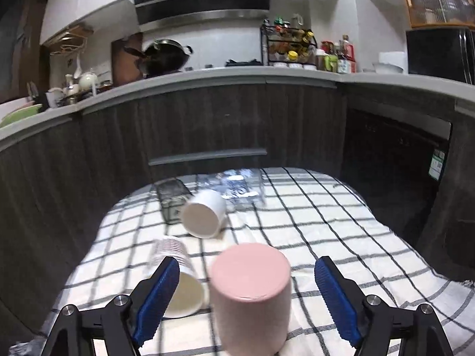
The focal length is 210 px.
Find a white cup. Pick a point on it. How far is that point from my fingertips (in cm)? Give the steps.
Where the fingertips would meet: at (247, 257), depth: about 13.1 cm
White cup: at (203, 212), depth: about 31.2 cm
Ahead = object depth - fingertip depth = 31.2 - 13.1 = 18.1 cm
Right of the fingertips: about -6.7 cm
Down from the fingertips: about -2.3 cm
Straight-line distance = sqrt(ahead^2 + right^2 + down^2) = sqrt(18.1^2 + (-6.7)^2 + (-2.3)^2) = 19.4 cm
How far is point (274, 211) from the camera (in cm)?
39.7
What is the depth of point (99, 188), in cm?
95.1
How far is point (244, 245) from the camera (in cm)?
15.9
